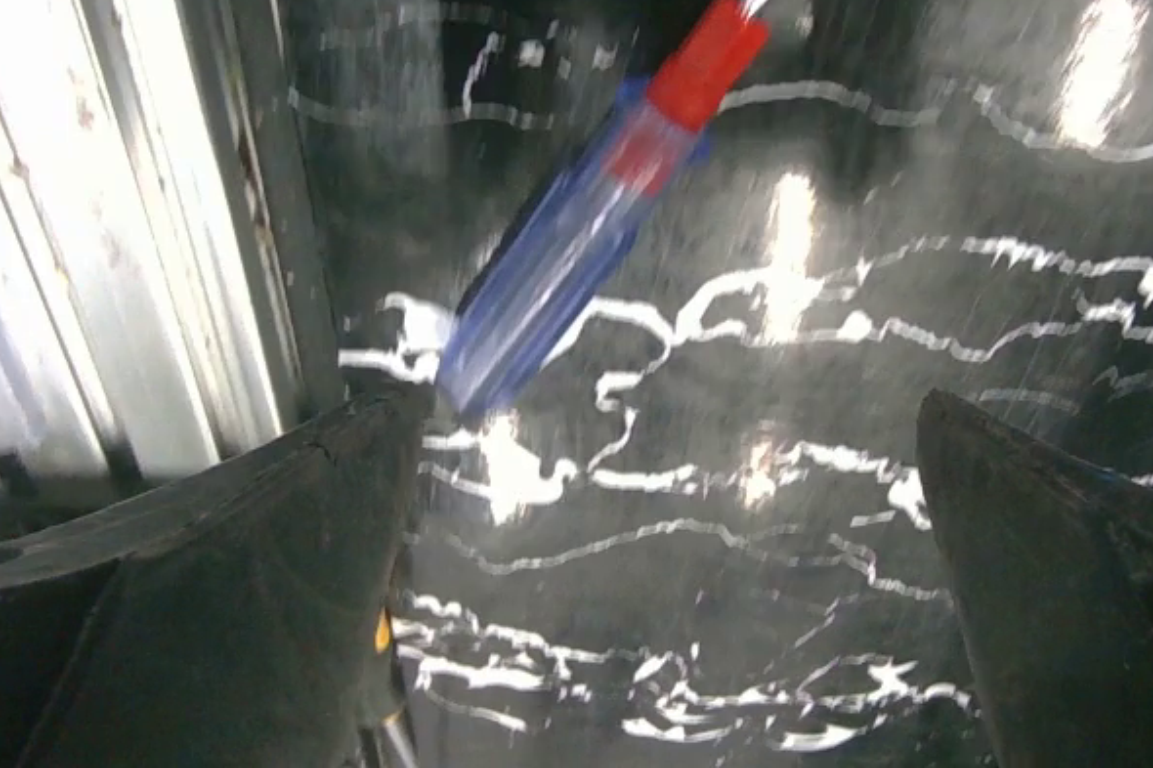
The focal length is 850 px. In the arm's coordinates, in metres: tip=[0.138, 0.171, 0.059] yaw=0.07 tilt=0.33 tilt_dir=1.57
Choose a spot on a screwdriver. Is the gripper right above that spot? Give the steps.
Screwdriver: pixel (563, 255)
Where the gripper would land: (663, 281)
Offset right in the picture ~ -0.020 m
Offset up in the picture ~ 0.014 m
Picture right, in the arm's axes = (cos(yaw), sin(yaw)) = (cos(0.07), sin(0.07)) = (0.998, 0.070)
Picture up, in the arm's axes = (-sin(yaw), cos(yaw)) = (-0.070, 0.998)
Move = offset right * picture right + offset up * picture up = -0.020 * (0.998, 0.070) + 0.014 * (-0.070, 0.998) = (-0.021, 0.013) m
Target = tip + move = (0.138, 0.171) + (-0.021, 0.013) = (0.117, 0.184) m
Distance to move = sqrt((-0.021)**2 + 0.013**2) = 0.025 m
Lined up (within 0.02 m)? 0.025 >= 0.02, so no
